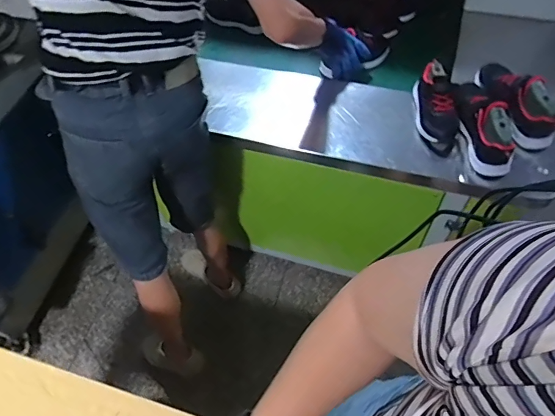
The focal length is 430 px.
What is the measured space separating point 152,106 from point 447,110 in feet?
2.033

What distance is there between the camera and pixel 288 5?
0.795 metres

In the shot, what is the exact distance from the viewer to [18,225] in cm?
130.6

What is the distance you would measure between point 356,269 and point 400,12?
79.5 centimetres

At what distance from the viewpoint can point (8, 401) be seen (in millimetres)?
687

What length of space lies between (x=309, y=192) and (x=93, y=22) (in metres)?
0.632

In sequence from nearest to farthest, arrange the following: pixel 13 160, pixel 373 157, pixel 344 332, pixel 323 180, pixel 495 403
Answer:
1. pixel 495 403
2. pixel 344 332
3. pixel 373 157
4. pixel 323 180
5. pixel 13 160

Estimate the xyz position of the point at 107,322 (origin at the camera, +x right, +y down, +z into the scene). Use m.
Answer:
(-0.602, 0.407, 1.534)

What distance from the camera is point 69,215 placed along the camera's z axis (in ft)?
4.635

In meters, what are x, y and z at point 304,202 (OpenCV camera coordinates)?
(0.075, -0.016, 1.176)

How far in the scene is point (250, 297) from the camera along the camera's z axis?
56.92 inches

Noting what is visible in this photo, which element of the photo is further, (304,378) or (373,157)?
(373,157)

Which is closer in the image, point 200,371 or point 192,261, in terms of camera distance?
point 200,371

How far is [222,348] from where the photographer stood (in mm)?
1362

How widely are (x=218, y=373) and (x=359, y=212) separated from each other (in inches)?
26.62

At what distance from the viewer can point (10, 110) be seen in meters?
1.192

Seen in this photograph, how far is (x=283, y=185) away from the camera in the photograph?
1.133 metres

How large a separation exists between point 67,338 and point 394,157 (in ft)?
4.203

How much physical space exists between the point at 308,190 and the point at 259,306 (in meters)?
0.502

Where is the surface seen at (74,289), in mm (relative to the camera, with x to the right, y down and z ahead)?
(-760, 305, 1623)

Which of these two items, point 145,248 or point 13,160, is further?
point 13,160

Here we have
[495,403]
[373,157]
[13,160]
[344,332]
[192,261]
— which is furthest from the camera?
[192,261]

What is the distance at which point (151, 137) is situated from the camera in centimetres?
79.1
